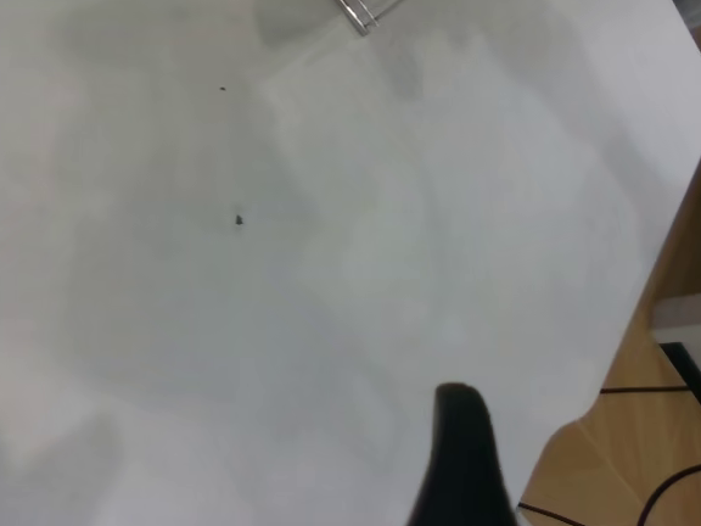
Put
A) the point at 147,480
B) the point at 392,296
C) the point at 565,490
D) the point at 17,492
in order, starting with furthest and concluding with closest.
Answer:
the point at 565,490 → the point at 392,296 → the point at 147,480 → the point at 17,492

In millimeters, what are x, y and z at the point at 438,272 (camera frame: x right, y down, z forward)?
(52, 5, 436)

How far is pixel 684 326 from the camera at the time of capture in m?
2.137

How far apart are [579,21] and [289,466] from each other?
0.430 metres

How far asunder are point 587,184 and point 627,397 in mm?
1762

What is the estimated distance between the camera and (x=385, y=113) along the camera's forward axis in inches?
17.13

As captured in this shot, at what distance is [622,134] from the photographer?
0.594 meters

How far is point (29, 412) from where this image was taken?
0.284 meters

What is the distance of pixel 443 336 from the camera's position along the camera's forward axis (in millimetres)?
428

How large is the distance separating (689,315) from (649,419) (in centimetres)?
32.5

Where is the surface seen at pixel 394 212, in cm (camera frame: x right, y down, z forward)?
(2.5, -2.9, 42.3)

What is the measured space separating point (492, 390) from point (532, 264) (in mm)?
95

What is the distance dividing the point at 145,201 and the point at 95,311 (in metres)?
0.054

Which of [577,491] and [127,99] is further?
[577,491]

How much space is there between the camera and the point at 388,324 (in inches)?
15.91

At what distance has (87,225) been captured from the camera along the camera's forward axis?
0.312m

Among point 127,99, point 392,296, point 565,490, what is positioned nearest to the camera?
point 127,99

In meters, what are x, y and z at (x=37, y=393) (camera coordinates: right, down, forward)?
(-0.120, 0.050, 0.287)

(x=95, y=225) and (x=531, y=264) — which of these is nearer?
(x=95, y=225)

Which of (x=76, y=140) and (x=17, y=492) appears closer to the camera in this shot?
(x=17, y=492)

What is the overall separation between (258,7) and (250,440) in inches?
8.70

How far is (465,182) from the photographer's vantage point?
0.467 metres

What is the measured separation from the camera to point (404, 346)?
1.338 ft
